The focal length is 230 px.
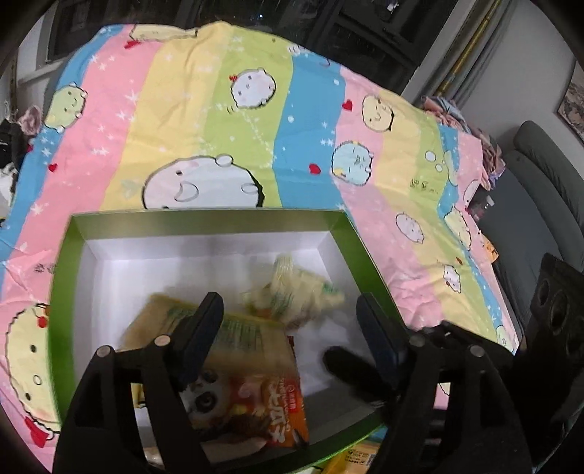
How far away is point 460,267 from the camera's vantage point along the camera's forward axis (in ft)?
1.335

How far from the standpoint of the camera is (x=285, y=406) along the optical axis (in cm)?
10.8

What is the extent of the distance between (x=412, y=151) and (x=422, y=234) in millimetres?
213

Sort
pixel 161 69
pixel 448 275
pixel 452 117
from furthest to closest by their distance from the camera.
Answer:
pixel 452 117 → pixel 448 275 → pixel 161 69

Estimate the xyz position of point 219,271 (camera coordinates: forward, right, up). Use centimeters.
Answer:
(21.5, -7.4, -3.4)

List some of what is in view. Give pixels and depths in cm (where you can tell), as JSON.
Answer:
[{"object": "black speaker", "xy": [558, 310]}, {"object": "grey sofa", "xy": [540, 182]}, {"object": "blurred pale yellow packet", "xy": [295, 287]}, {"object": "sheet", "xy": [237, 127], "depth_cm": 31.8}, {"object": "green box", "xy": [204, 220], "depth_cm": 17.6}]

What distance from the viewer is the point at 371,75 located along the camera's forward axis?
3.426 ft

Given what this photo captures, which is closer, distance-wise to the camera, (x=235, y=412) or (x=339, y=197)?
(x=235, y=412)

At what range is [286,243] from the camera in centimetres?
24.7

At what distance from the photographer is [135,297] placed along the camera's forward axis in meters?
0.164

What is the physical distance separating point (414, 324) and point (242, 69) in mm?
462

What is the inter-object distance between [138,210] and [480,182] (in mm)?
878

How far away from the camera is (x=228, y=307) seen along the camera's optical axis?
19.6 centimetres

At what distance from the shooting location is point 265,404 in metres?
0.104

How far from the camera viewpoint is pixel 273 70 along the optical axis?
0.301 meters

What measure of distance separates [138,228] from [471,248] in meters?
0.780

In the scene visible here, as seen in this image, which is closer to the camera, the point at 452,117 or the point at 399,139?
the point at 399,139

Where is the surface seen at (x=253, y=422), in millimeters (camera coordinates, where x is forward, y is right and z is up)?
(94, -22, -104)
